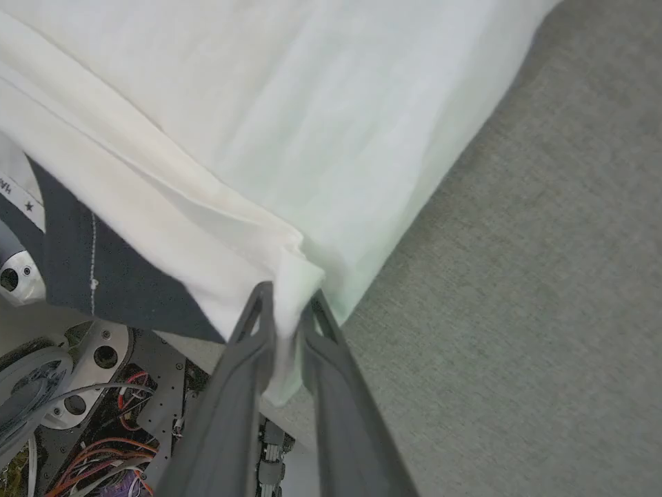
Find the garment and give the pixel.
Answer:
[261, 103]

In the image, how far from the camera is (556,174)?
11.8 centimetres

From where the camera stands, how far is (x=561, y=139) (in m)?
0.120

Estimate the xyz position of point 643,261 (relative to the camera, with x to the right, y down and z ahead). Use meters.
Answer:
(0.101, 0.005, 0.118)

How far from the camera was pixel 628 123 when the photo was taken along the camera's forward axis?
4.83 inches

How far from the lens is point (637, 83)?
0.403ft

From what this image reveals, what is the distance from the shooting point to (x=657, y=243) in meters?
0.120

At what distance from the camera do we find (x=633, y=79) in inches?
4.84

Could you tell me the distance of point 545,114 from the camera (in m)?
0.121

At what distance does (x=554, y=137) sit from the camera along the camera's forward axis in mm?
120

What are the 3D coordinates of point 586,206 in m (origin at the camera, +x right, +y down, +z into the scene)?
(0.082, -0.013, 0.119)
